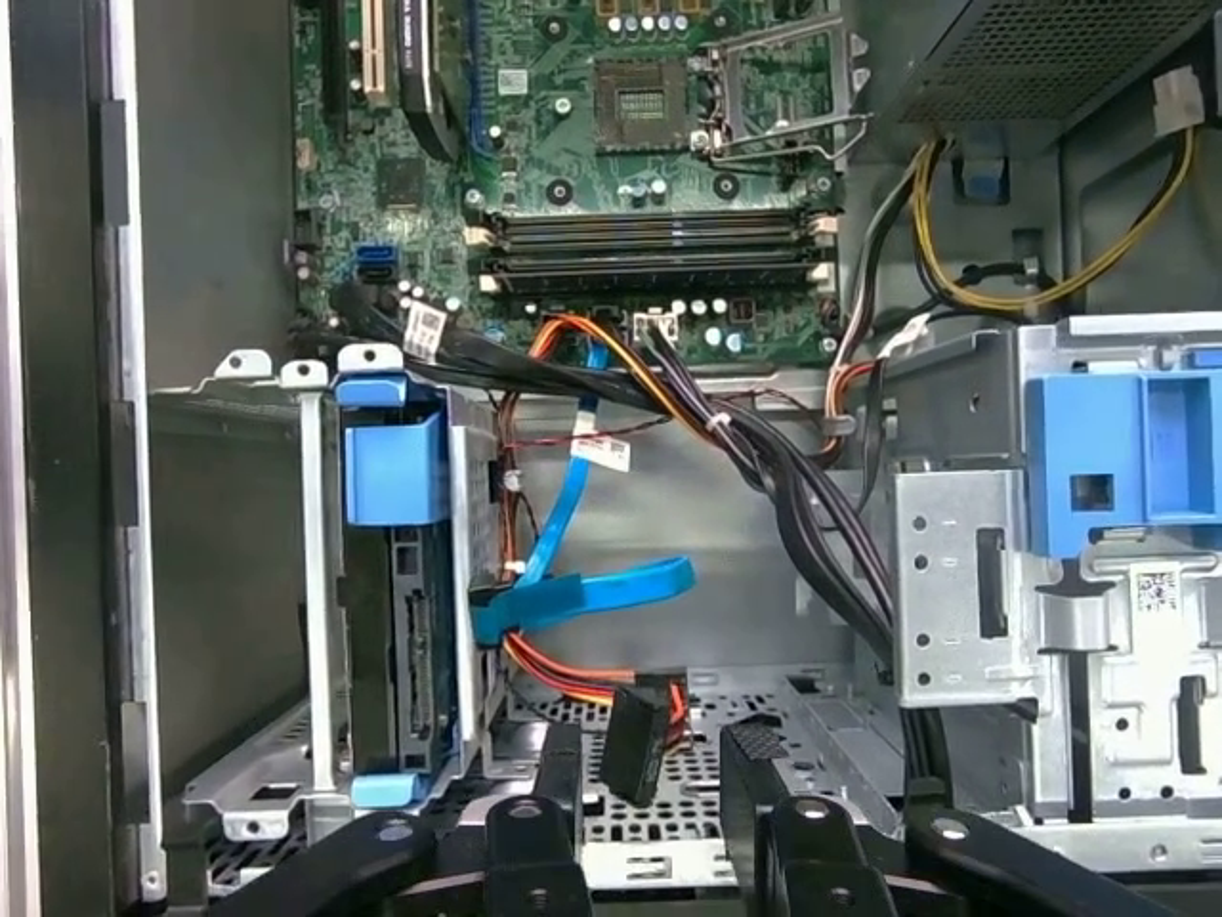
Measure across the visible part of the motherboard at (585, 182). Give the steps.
Physical size ≈ 24.4 cm
Endpoints: (296, 182), (839, 182)
Size in the image = 839 - 296 = 543 px
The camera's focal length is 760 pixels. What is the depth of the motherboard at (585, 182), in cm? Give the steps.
Depth = focal length * physical size / size in the image = 760 * 24.4 / 543 = 34.2 cm
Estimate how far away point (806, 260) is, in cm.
32.5
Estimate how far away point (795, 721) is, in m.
0.31
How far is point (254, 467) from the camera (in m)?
0.30
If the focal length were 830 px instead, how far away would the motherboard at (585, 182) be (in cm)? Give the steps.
Depth = focal length * physical size / size in the image = 830 * 24.4 / 543 = 37.3 cm
